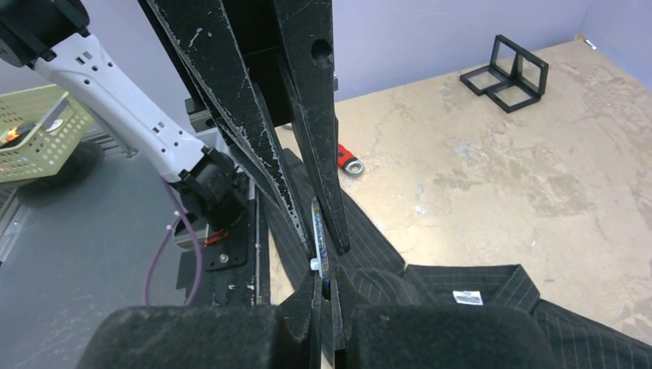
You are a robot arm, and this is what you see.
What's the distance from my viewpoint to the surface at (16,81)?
708 mm
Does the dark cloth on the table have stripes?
Yes, thin pale stripes.
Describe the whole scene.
A robot's gripper reaches down over a worn, beige tabletop where a dark pinstriped piece of fabric is lying. Another robot arm, white and black, stands on the left near a pale yellow basket. A black open frame and a red and black object also sit on the table, with a pale bluish-purple wall behind.
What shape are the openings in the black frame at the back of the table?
They are roughly square, with straight sides and corners.
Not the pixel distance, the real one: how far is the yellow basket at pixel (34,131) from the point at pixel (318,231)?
755 mm
